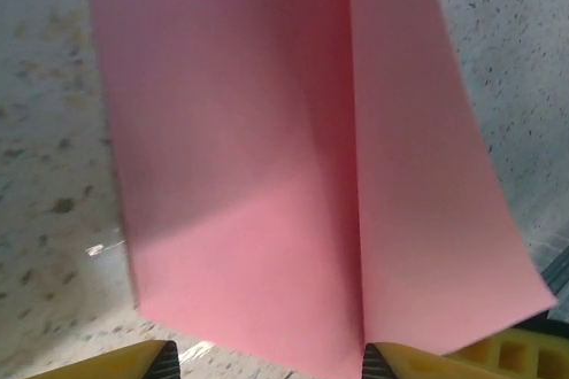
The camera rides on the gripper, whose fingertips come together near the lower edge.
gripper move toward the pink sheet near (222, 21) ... left 0.01 m, up 0.06 m, forward 0.04 m
